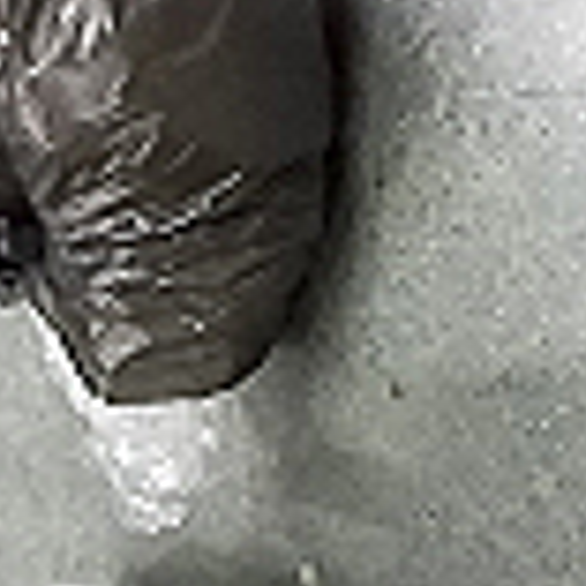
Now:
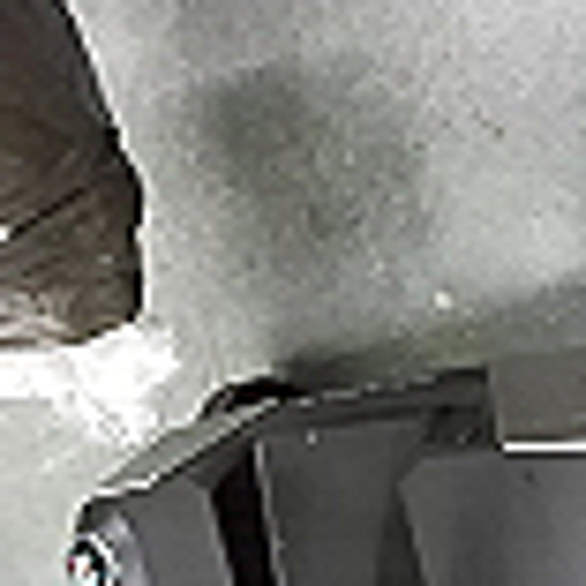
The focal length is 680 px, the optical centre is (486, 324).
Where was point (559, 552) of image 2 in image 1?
out of view
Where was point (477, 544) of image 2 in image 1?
out of view
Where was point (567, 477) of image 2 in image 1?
out of view
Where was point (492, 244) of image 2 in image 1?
[372, 533]
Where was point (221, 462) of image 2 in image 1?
out of view
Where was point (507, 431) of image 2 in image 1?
out of view
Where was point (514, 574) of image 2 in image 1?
out of view
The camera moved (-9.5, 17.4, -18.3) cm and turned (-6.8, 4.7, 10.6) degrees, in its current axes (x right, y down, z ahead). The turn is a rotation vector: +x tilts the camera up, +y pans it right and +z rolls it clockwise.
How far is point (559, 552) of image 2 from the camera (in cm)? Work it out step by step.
In image 1: out of view, so can't triangulate
Estimated depth ≈ 34.3 cm
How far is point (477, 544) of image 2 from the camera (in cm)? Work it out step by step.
In image 1: out of view, so can't triangulate
Estimated depth ≈ 37.3 cm
